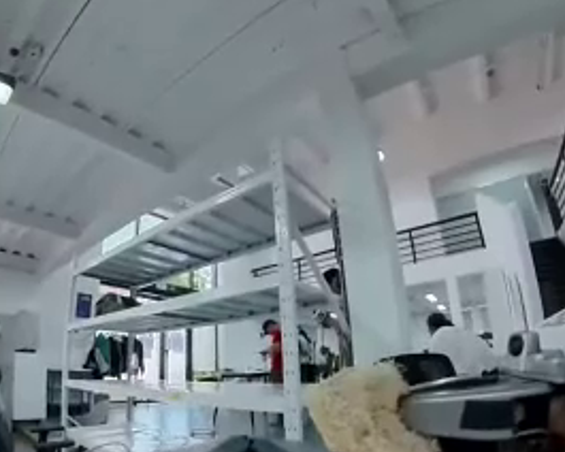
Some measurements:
Prompt: quick check: the surface at x=84, y=139 or the surface at x=412, y=146 closer to cam?
Response: surface at x=84, y=139

Prompt: Estimate the distance from the camera to the surface at x=293, y=361. I need it in metres. Leave out the unit.
Response: 1.00

Prompt: Has the surface at x=261, y=111 got more than 1 metre of space between it and the camera?
Response: Yes.

Prompt: Camera-to-surface at x=39, y=184 range? I need it in metres. Leave out the unit.
Response: 2.86

